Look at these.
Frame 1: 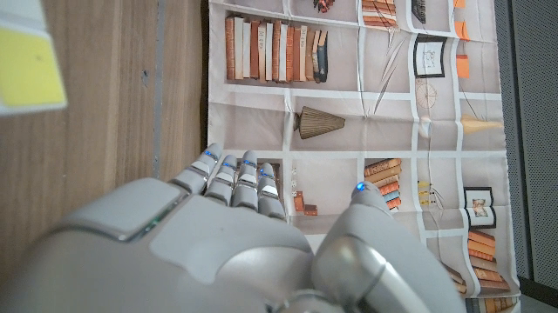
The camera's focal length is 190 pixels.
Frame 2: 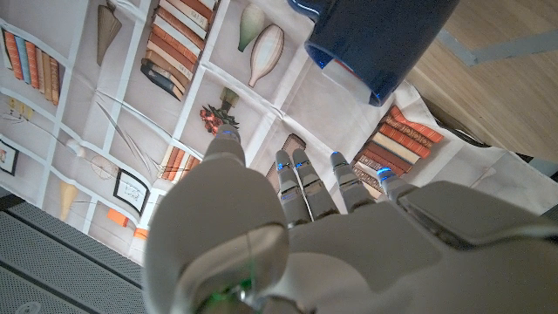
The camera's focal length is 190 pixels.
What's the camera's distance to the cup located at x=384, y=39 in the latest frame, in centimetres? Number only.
12.9
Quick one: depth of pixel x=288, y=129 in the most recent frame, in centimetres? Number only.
47.2
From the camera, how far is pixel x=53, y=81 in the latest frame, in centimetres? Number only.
50.6
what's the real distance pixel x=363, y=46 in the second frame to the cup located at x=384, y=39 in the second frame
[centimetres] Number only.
1.4
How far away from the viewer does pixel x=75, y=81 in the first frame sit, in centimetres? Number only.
12.4
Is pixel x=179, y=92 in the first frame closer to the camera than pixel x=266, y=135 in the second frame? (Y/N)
Y
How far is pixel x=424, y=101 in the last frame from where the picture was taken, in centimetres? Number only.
40.3
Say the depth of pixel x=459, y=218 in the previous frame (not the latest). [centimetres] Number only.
52.8
